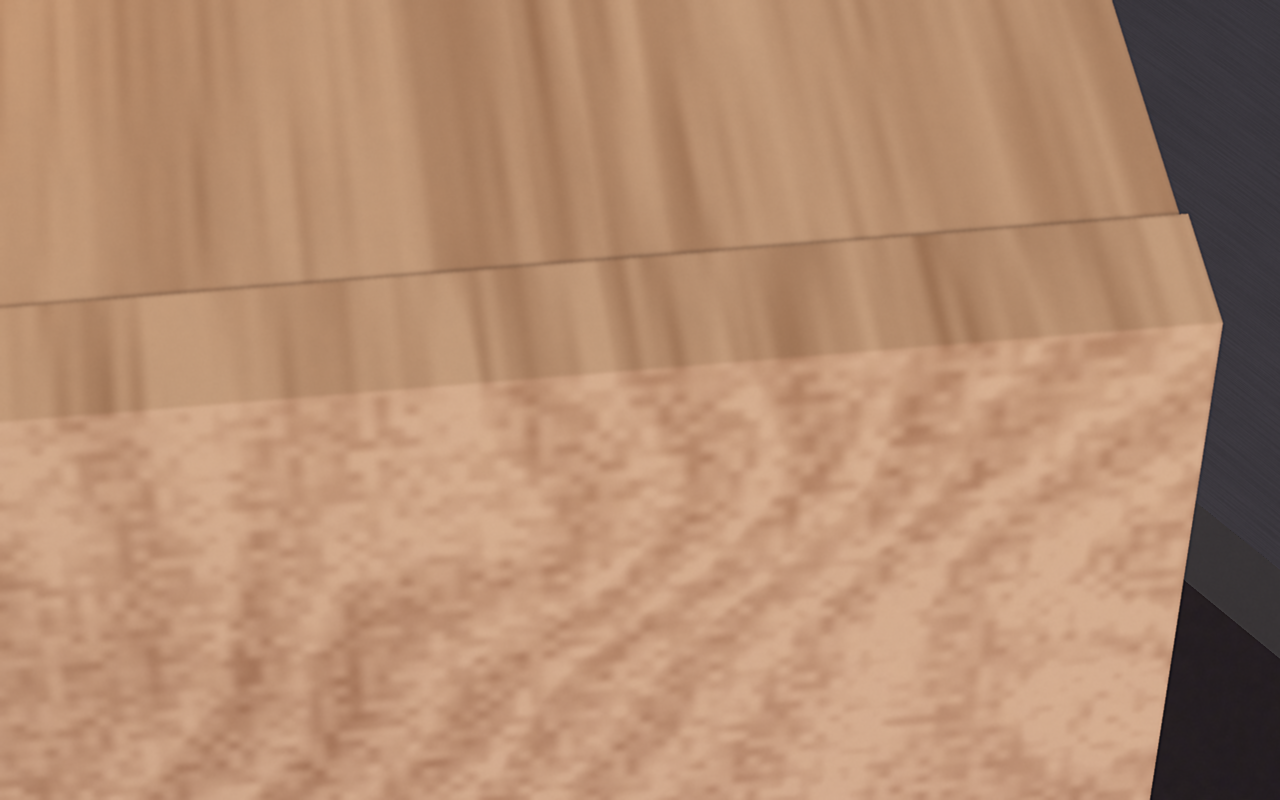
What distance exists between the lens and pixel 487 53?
0.319 metres

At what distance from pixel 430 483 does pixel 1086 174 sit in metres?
0.056

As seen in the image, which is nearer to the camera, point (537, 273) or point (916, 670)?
point (537, 273)

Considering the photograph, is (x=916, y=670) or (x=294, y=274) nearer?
(x=294, y=274)

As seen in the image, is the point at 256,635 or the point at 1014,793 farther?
the point at 1014,793

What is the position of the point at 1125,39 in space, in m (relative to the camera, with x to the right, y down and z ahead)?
(0.283, -0.210, 2.346)

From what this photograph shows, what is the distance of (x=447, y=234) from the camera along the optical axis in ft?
0.997

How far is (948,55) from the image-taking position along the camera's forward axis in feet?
1.046

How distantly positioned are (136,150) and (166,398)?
28 millimetres

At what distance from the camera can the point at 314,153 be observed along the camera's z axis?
1.018 feet

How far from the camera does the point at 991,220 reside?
305 mm

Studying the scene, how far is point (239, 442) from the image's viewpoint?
0.294 meters

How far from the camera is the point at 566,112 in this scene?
314mm

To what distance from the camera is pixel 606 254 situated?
303 mm

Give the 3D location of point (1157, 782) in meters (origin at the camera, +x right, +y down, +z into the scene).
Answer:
(0.129, 0.095, 1.002)

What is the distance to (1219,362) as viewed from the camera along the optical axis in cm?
216.0

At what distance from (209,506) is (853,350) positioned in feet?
0.161

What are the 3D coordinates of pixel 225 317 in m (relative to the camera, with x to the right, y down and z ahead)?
(-0.031, -0.006, 0.297)

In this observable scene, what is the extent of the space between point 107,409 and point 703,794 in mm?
67

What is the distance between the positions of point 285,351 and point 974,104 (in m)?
0.059
